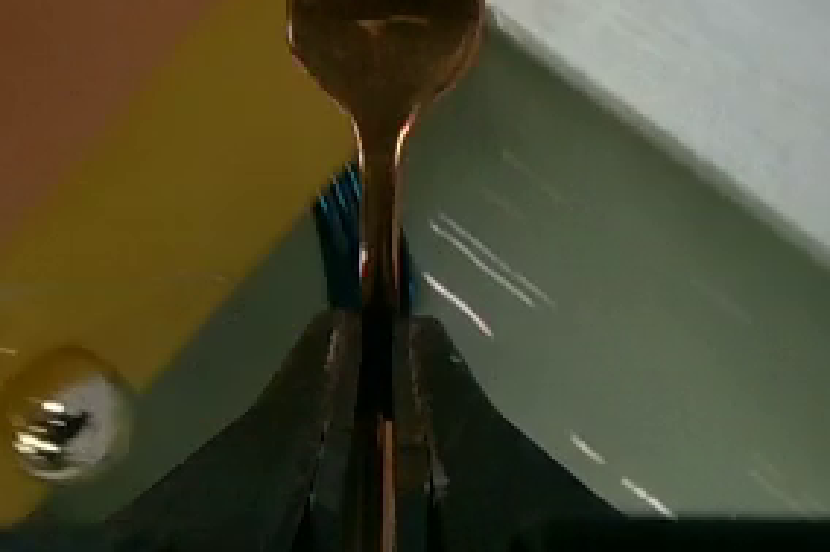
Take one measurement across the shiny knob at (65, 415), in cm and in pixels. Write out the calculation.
Real size ≈ 2.1 cm
Edges: (8, 445), (123, 387)
Apparent size = √((123 - 8)² + (445 - 387)²) = 129 px
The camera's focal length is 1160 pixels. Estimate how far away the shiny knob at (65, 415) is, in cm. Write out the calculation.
Distance = focal length · real size / apparent size = 1160 · 2.1 / 129 = 18.9 cm
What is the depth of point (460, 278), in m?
0.319
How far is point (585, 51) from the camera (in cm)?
32.4
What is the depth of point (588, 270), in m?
0.311
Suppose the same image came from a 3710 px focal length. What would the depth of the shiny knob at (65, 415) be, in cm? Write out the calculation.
Distance = focal length · real size / apparent size = 3710 · 2.1 / 129 = 60.4 cm
